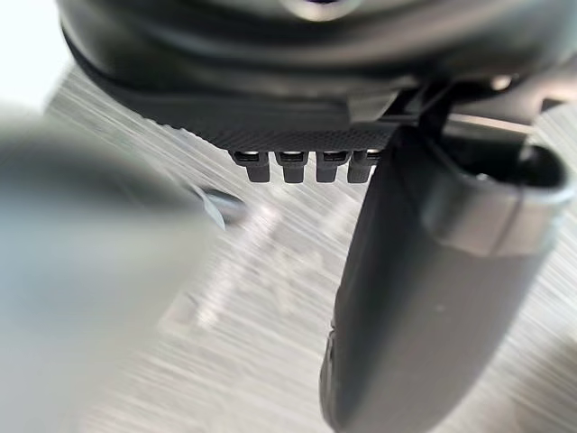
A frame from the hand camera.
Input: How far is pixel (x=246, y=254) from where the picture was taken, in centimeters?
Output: 60.8 cm.
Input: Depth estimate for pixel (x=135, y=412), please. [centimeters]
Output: 61.0 cm.
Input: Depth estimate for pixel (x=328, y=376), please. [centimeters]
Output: 7.3 cm.
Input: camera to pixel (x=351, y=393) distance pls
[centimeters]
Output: 6.4 cm.
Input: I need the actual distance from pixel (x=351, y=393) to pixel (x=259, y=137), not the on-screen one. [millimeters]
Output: 67 mm.
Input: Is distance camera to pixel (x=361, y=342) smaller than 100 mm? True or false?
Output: True.
